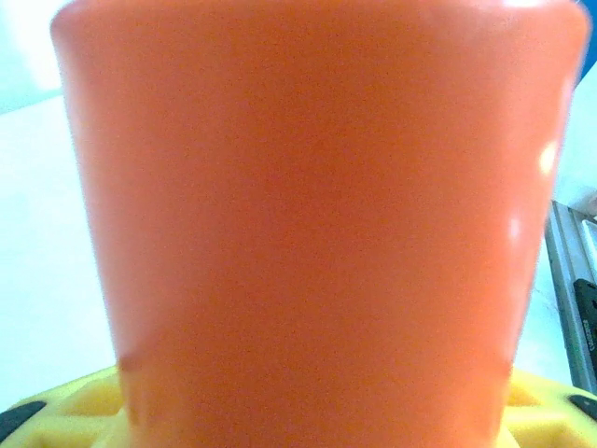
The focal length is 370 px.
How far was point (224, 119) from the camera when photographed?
44 millimetres

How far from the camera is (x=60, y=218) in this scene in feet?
1.159

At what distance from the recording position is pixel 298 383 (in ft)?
0.167

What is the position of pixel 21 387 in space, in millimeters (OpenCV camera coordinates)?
(-187, 111, 245)

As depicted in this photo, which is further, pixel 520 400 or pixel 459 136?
pixel 520 400

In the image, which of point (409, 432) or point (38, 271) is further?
point (38, 271)

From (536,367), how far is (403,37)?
1.418 feet

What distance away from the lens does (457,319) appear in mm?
50

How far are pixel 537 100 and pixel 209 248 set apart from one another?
45 mm

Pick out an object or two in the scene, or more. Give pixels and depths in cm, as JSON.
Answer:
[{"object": "orange bottle", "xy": [316, 225], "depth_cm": 4.6}]

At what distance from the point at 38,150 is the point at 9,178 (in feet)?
0.182

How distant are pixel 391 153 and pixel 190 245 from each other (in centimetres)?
2.8

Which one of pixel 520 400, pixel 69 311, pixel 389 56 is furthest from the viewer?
pixel 69 311

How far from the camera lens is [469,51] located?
1.63 inches

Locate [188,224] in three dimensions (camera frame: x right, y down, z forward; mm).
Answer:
(-14, 0, 47)

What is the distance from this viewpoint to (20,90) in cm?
47.3

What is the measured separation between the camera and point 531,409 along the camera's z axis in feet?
0.196

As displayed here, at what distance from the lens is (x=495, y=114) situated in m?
0.044
